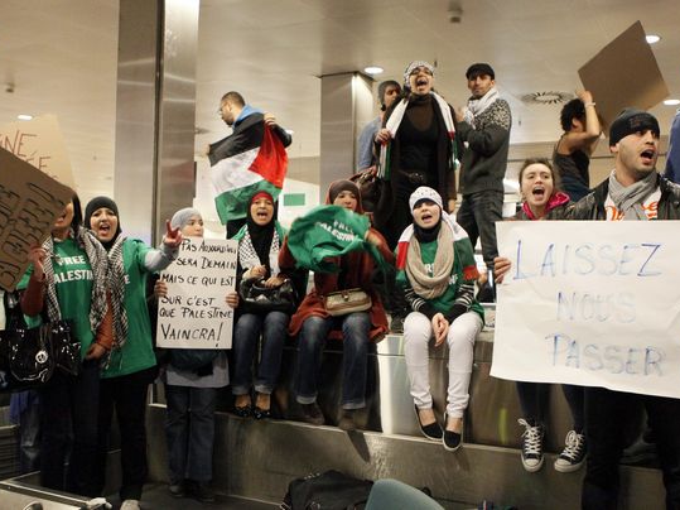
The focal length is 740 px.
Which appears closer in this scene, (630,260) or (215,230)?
(630,260)

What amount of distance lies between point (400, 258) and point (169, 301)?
1359 millimetres

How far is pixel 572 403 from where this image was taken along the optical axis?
3516 mm

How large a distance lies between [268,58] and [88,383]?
621 centimetres

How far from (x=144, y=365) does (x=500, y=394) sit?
1.93 metres

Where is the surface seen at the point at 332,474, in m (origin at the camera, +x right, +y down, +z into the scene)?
(-0.04, 1.21, 4.07)

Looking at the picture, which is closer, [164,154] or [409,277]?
[409,277]

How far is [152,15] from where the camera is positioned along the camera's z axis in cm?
567

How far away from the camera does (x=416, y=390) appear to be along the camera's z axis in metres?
3.93

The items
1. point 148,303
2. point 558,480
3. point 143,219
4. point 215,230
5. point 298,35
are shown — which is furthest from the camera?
point 215,230

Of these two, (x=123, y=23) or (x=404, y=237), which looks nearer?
(x=404, y=237)

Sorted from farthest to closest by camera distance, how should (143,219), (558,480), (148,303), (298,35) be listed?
(298,35), (143,219), (148,303), (558,480)

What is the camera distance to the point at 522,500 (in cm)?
370

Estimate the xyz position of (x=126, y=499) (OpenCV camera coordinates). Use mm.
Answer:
(-1167, 1336, 4035)

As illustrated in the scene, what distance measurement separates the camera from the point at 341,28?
8055mm

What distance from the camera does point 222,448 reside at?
4.56 m

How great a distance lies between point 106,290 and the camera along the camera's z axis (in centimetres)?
393

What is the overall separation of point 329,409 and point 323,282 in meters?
0.78

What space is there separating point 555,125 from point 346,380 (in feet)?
33.7

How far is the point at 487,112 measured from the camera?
5289 millimetres

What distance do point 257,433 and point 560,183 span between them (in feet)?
8.79

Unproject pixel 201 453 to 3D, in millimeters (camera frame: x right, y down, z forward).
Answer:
(-810, 1160, 4304)

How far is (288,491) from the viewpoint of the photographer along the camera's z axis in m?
4.04
